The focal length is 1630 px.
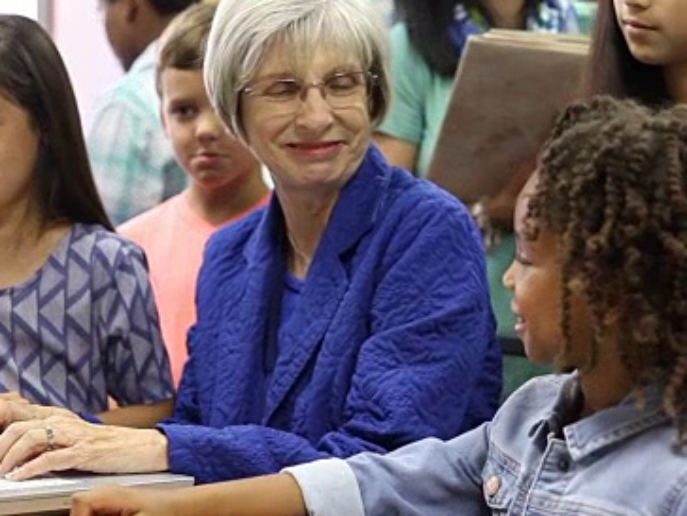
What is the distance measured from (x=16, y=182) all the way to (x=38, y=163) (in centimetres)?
5

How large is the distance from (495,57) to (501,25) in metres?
0.58

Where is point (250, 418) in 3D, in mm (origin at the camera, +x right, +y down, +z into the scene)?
(-100, 172, 1768)

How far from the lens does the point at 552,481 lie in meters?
1.28

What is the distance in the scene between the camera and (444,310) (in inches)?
66.0

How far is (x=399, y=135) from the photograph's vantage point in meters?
2.42

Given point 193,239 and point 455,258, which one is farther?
point 193,239

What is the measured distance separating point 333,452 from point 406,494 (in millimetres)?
182

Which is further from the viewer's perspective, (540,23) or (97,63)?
(97,63)

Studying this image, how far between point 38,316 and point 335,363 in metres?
0.45

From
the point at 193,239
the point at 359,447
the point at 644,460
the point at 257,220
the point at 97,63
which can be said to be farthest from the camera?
the point at 97,63

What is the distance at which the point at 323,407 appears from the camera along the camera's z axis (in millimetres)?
1691

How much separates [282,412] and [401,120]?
31.1 inches

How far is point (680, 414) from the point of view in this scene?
1.20 metres

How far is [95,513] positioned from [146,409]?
0.69 meters

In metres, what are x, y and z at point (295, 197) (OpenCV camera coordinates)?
(-0.05, -0.07, 1.84)

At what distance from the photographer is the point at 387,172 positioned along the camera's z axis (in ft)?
5.98

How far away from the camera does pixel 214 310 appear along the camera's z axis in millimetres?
1883

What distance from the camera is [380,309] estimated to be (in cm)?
170

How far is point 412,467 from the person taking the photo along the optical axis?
1407 millimetres

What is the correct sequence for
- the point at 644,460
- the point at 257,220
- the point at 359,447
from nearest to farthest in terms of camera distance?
the point at 644,460, the point at 359,447, the point at 257,220

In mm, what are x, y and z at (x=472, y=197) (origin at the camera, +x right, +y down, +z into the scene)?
(175, -82, 2210)

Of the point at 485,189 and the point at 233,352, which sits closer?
the point at 233,352
